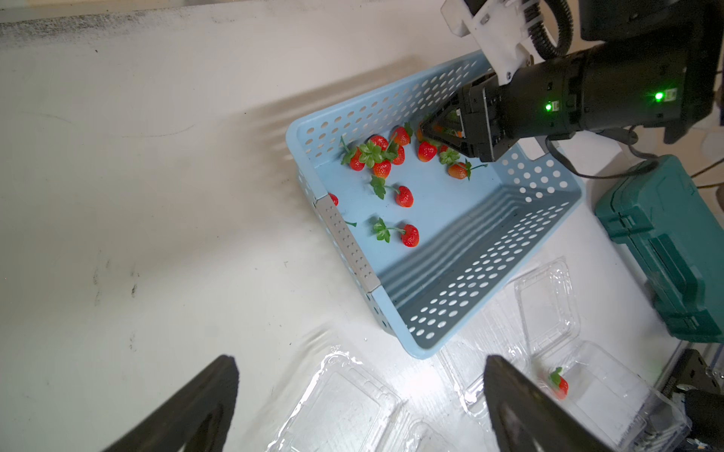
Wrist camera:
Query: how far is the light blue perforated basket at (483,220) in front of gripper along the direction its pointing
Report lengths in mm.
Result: About 251 millimetres, forward only.
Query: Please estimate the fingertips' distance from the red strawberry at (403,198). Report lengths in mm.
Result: About 227 millimetres from the red strawberry at (403,198).
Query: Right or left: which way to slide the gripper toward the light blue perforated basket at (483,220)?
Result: The answer is right.
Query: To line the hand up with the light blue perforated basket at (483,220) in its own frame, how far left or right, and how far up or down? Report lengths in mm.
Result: Go 170 millimetres right and 65 millimetres down.
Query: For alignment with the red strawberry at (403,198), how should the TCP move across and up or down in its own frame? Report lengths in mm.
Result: Shift 51 millimetres right and 23 millimetres down.
